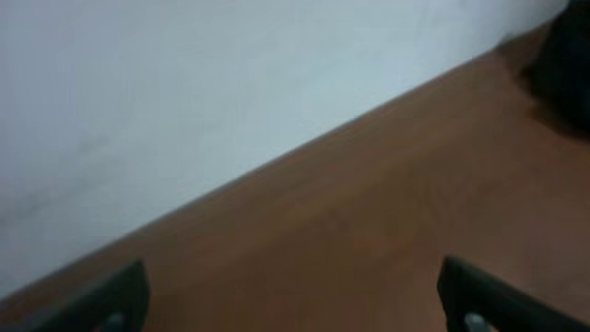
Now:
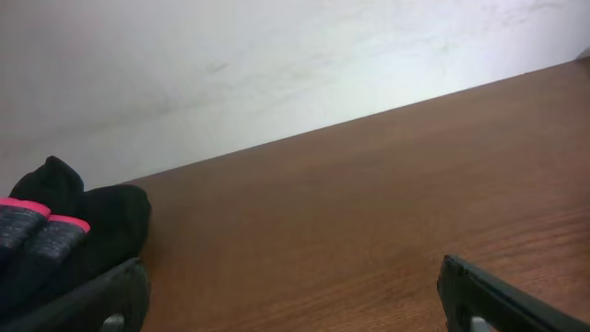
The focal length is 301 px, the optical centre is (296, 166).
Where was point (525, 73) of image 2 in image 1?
[453, 65]
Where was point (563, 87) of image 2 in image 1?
[492, 91]
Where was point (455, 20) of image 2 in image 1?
[384, 26]
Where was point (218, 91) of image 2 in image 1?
[106, 167]
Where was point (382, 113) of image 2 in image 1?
[315, 141]
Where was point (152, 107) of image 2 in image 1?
[13, 208]
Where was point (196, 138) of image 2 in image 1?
[95, 222]
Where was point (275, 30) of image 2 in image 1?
[164, 80]
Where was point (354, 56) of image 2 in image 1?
[274, 88]
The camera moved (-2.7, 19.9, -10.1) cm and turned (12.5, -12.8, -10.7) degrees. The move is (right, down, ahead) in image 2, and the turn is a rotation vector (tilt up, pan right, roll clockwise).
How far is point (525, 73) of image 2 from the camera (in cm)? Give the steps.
Same point in image 1: (453, 65)
Lens distortion: small
Without the rotation = (453, 65) rotated by (-12.5, 12.8, 10.7) degrees = (555, 164)
Disparity in y = 164 - 73 = 91 px
Pixels from centre = 164 - 166 = -2 px
Depth = (focal length · move down - pixels from centre · move ahead) / disparity = (301 · 19.9 - (-2) · (-10.1)) / 91 = (5989.9 - 20.2) / 91 = 5969.7 / 91 = 65.6 cm
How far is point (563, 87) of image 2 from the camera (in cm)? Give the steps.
Same point in image 1: (492, 91)
Lens distortion: small
Without the rotation = (492, 91) rotated by (-12.5, 12.8, 10.7) degrees = (607, 201)
Disparity in y = 201 - 87 = 114 px
Pixels from centre = 201 - 166 = 35 px
Depth = (focal length · move down - pixels from centre · move ahead) / disparity = (301 · 19.9 - 35 · (-10.1)) / 114 = (5989.9 - (-353.5)) / 114 = 6343.4 / 114 = 55.6 cm
